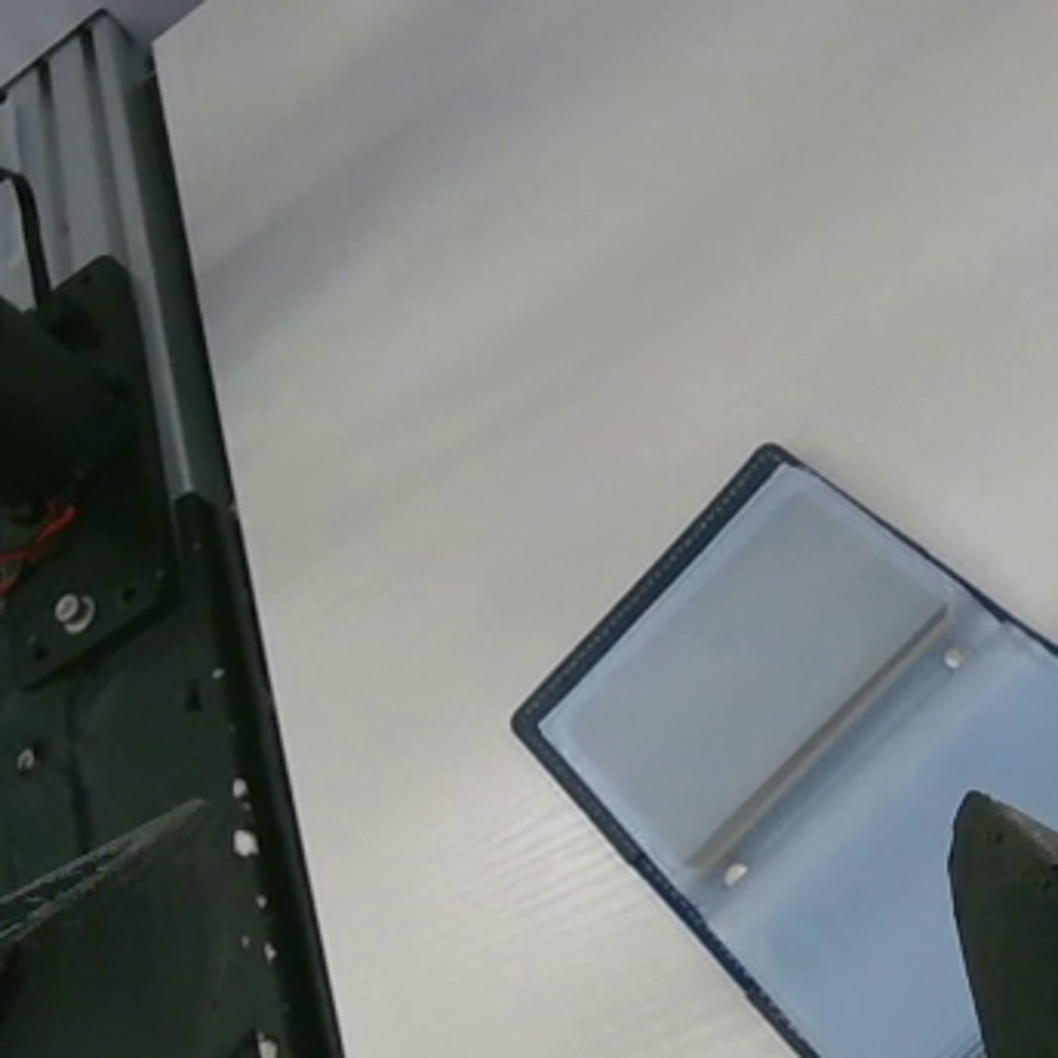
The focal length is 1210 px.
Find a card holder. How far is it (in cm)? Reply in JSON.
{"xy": [779, 721], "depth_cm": 28.5}
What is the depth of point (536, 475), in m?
0.36
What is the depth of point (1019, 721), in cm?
26.0
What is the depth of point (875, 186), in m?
0.35
